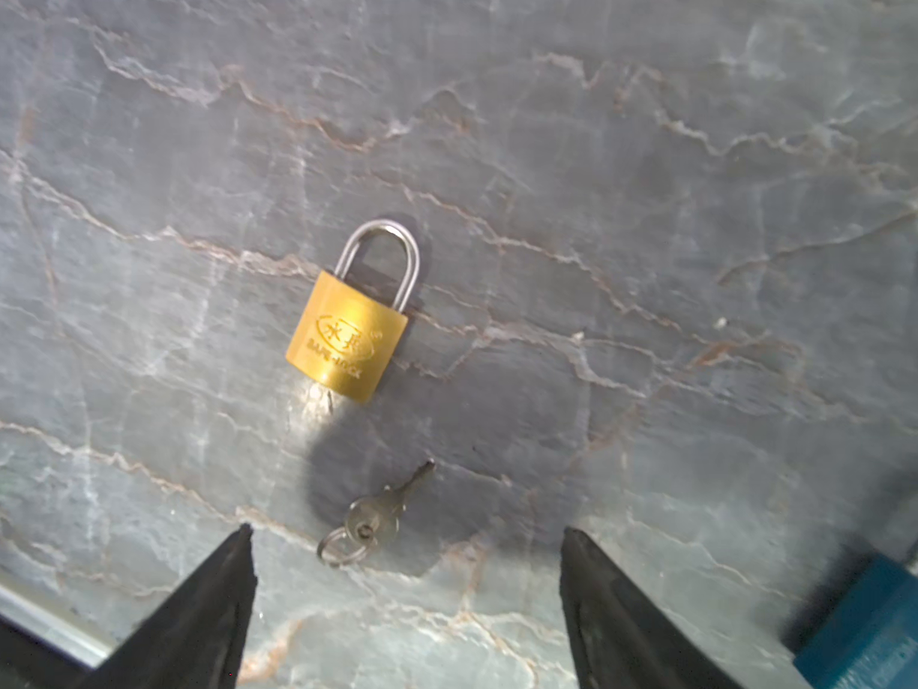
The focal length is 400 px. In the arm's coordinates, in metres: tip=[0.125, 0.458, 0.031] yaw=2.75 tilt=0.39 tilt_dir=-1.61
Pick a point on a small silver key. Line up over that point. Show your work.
Small silver key: pixel (370, 529)
Where the gripper would land: (412, 503)
Error right in the image ≈ -0.013 m
Error up in the image ≈ -0.008 m
Image right, in the arm's axes = (cos(yaw), sin(yaw)) = (cos(2.75), sin(2.75)) = (-0.924, 0.382)
Image up, in the arm's axes = (-sin(yaw), cos(yaw)) = (-0.382, -0.924)
Move = error right × image right + error up × image up = -0.013 × (-0.924, 0.382) + (-0.008) × (-0.382, -0.924) = (0.015, 0.002) m
Target = tip + move = (0.125, 0.458) + (0.015, 0.002) = (0.140, 0.460) m
Distance to move = √(0.015² + 0.002²) = 0.015 m
Lined up already (within 0.02 m)? 0.015 < 0.02, so yes
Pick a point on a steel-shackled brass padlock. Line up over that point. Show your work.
Steel-shackled brass padlock: pixel (350, 329)
Where the gripper would land: (412, 503)
Error right in the image ≈ -0.014 m
Error up in the image ≈ 0.048 m
Image right, in the arm's axes = (cos(yaw), sin(yaw)) = (cos(2.75), sin(2.75)) = (-0.924, 0.382)
Image up, in the arm's axes = (-sin(yaw), cos(yaw)) = (-0.382, -0.924)
Move = error right × image right + error up × image up = -0.014 × (-0.924, 0.382) + 0.048 × (-0.382, -0.924) = (-0.005, -0.050) m
Target = tip + move = (0.125, 0.458) + (-0.005, -0.050) = (0.120, 0.408) m
Distance to move = √((-0.005)² + (-0.050)²) = 0.050 m
Lined up already (within 0.02 m)? 0.050 ≥ 0.02, so no
